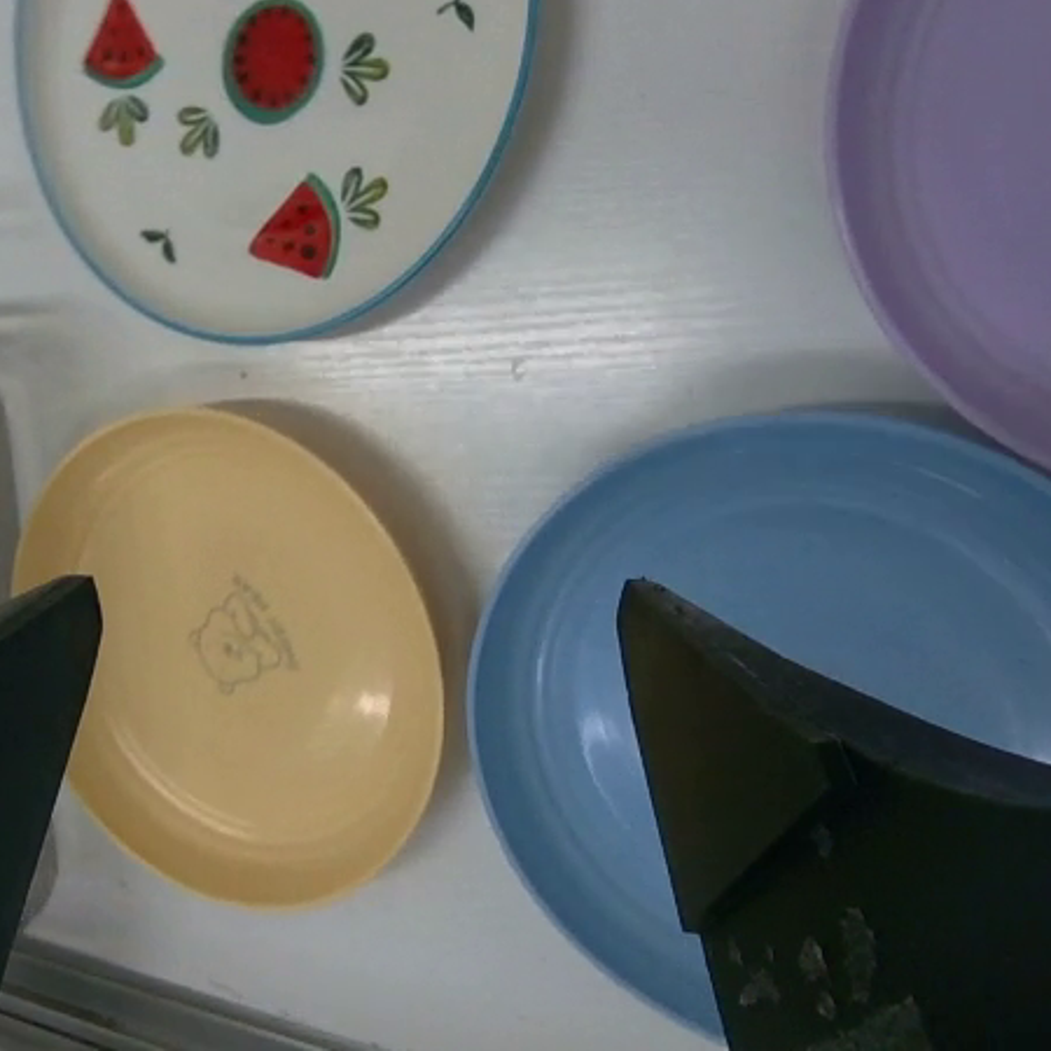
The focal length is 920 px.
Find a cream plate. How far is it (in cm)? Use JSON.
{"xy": [258, 748], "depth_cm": 37.7}
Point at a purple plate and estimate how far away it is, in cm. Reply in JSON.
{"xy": [972, 127], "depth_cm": 24.1}
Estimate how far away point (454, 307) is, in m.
0.31
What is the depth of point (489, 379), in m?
0.31
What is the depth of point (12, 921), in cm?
11.8
